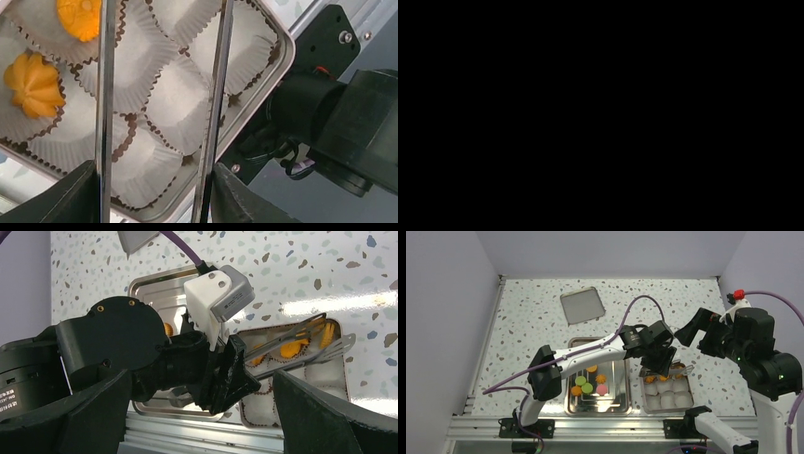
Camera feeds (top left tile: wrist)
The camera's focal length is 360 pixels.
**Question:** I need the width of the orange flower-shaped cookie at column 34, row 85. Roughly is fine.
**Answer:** The orange flower-shaped cookie at column 34, row 85 is roughly 4 cm across.

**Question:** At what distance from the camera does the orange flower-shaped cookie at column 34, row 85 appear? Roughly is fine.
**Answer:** The camera is separated from the orange flower-shaped cookie at column 34, row 85 by 22 cm.

